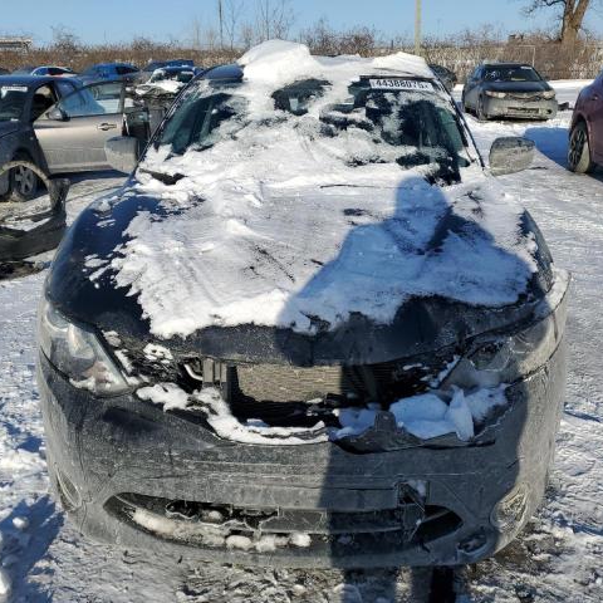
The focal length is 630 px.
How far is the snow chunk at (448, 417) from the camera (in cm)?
184.3
